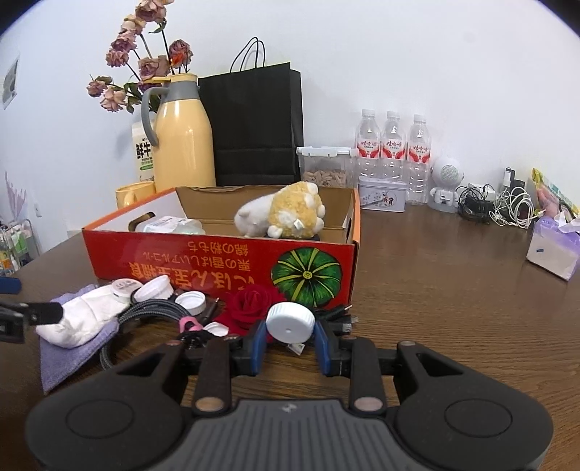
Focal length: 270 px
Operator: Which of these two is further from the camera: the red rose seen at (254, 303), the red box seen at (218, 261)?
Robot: The red box.
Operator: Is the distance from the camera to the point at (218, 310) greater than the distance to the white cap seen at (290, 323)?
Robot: Yes.
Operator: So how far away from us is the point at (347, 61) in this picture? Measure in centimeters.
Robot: 52.4 centimeters.
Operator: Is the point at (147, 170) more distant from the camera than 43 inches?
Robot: No.
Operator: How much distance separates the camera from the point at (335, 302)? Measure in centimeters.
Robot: 22.6 centimeters.
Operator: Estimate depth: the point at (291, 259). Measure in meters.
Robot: 0.216 meters.
